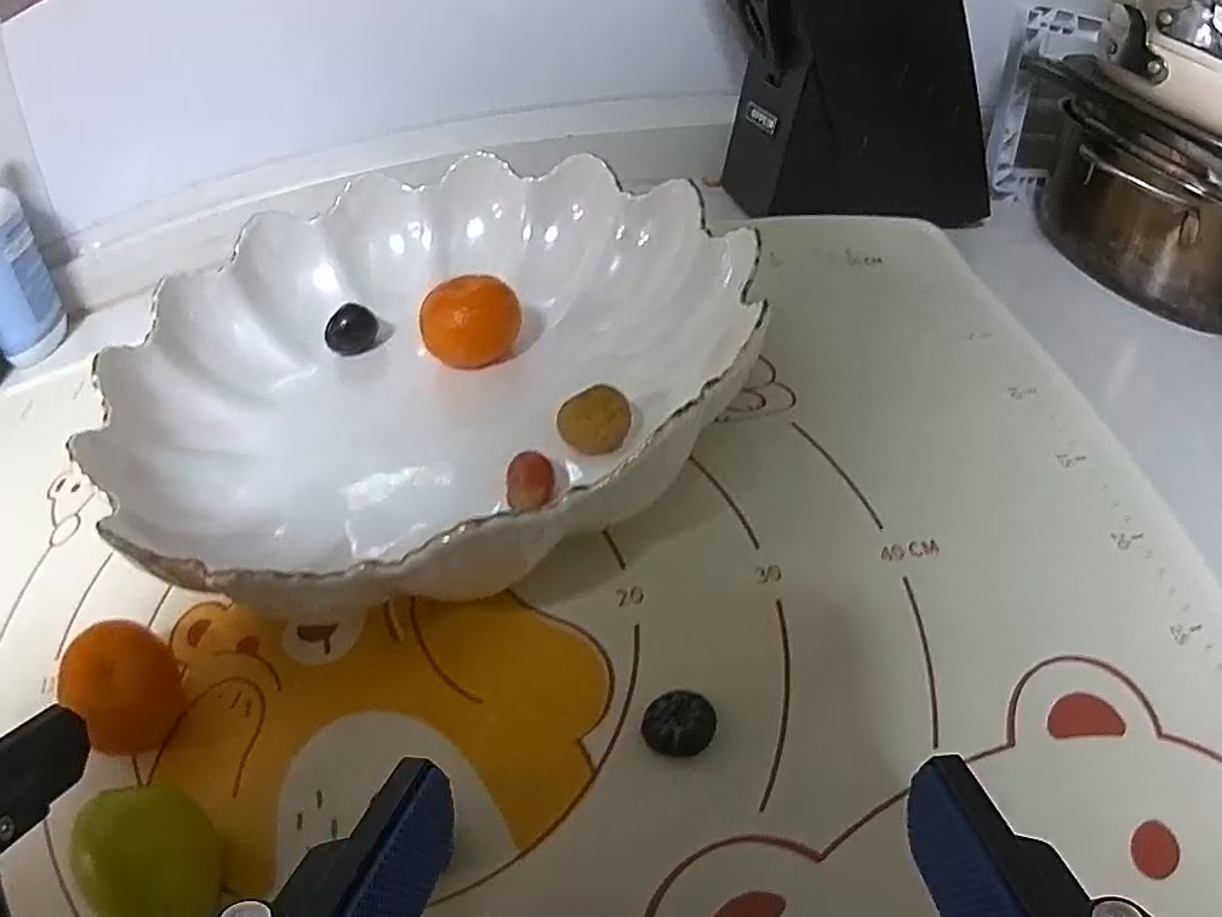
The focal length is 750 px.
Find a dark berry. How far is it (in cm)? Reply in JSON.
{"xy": [678, 724], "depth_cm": 21.0}
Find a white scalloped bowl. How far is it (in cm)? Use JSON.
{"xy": [274, 472], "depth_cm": 28.2}
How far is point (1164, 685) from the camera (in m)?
0.231
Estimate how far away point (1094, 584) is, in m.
0.261
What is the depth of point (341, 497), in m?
0.274
